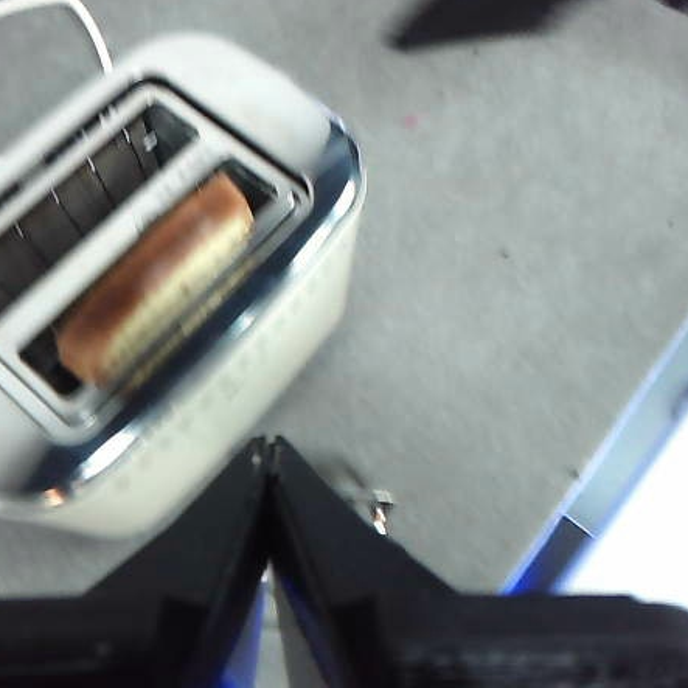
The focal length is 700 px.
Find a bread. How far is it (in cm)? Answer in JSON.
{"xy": [182, 253], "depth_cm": 30.0}
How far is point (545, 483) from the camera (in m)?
0.463
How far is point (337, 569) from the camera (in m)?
0.083
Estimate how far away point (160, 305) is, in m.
0.308
